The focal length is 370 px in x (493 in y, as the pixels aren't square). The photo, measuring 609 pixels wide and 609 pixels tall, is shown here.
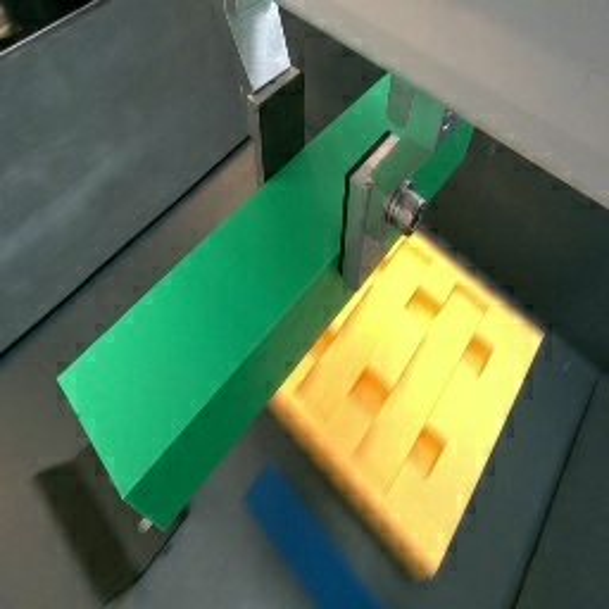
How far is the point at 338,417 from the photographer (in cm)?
36.3

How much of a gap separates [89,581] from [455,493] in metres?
0.326

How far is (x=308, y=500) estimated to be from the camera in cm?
38.1

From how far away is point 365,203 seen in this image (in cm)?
12.1

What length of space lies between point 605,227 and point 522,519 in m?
0.237

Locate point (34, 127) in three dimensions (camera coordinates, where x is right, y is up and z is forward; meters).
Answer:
(-0.317, 0.160, 0.443)

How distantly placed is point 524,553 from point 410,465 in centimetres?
14.2

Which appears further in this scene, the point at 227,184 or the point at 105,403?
the point at 227,184

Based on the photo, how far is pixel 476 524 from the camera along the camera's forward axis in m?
0.374

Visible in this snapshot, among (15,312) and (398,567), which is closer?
(398,567)

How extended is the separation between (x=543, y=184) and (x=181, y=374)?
0.414 metres

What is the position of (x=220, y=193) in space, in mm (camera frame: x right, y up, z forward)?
(-115, 123, 549)

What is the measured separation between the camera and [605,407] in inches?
16.03

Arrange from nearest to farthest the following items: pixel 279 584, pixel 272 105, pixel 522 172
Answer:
1. pixel 272 105
2. pixel 279 584
3. pixel 522 172

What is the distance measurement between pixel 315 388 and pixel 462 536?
0.604 ft

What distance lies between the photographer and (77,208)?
470mm

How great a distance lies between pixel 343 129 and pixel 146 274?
381 millimetres

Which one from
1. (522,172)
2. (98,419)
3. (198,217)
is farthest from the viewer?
(198,217)

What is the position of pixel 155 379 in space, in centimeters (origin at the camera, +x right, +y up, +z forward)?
(-4.8, -1.9, 12.4)

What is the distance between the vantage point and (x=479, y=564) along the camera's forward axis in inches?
14.16

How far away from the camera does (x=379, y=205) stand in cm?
12.1

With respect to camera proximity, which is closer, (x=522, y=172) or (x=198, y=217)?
(x=522, y=172)

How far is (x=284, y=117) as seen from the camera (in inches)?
6.19
